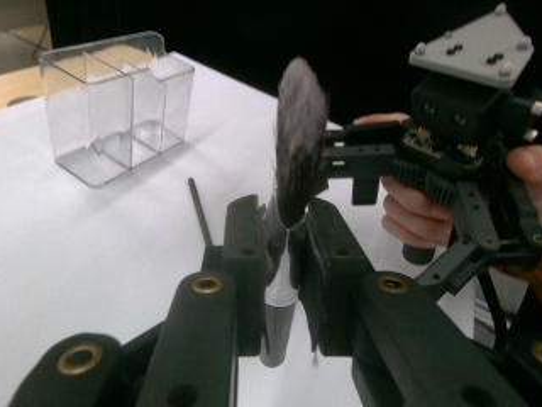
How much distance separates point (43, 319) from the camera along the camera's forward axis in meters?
0.22

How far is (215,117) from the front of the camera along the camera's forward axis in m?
0.46

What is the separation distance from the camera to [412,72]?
0.74m

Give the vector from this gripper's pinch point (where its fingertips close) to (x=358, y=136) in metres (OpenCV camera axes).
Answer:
(0.059, -0.054, 0.146)

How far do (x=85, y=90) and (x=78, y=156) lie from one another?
0.07 meters

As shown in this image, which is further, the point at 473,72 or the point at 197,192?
the point at 197,192

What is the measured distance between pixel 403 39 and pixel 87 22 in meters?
0.94

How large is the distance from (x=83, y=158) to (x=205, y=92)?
24.3cm

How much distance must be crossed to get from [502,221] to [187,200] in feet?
0.80

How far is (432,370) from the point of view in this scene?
49 mm

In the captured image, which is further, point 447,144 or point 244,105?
point 244,105

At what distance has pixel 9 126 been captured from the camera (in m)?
0.34

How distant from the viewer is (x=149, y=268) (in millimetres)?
273

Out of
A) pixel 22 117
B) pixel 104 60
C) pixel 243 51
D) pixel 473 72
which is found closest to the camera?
pixel 473 72

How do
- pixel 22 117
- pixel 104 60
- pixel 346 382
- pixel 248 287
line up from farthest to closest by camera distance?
pixel 22 117, pixel 104 60, pixel 346 382, pixel 248 287

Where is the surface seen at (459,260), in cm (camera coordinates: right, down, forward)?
(8.8, 2.7, 17.8)

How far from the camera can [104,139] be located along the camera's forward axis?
29.5 centimetres

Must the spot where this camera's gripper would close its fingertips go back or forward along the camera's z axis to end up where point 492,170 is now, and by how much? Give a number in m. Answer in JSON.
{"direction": "forward", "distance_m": 0.107}

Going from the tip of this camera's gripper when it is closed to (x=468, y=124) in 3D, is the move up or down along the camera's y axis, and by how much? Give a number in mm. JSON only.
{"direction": "up", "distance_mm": 51}

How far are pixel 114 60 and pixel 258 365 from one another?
28.8cm

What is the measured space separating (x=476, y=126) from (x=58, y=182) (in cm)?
31.6

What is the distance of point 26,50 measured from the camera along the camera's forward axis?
56.87 inches

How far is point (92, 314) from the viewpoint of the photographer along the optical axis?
23.5cm

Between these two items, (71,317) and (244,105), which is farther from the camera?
(244,105)

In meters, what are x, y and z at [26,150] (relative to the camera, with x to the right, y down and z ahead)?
(-0.229, -0.050, 0.327)

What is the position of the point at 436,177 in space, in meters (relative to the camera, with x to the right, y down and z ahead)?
(0.099, -0.016, 0.228)

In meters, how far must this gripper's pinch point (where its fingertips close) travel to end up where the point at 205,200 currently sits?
0.24
